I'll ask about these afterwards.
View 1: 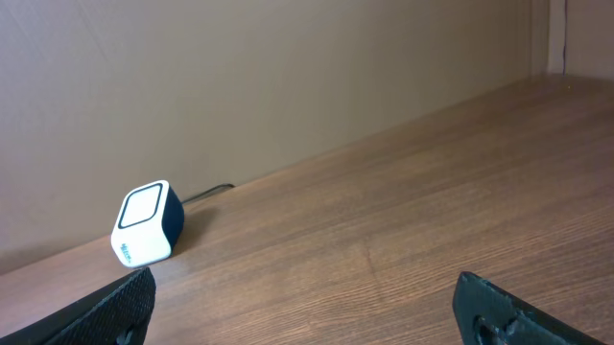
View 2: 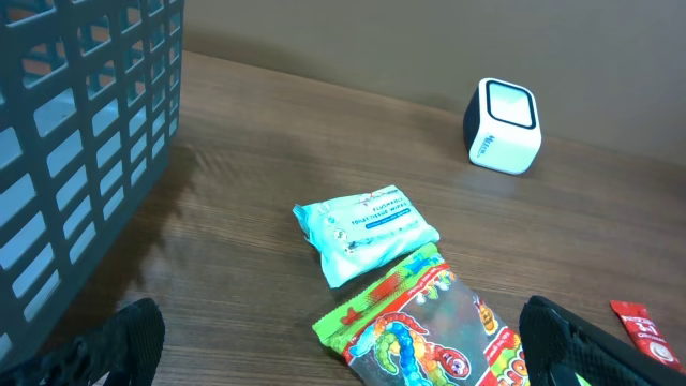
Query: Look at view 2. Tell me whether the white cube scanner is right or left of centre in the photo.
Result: right
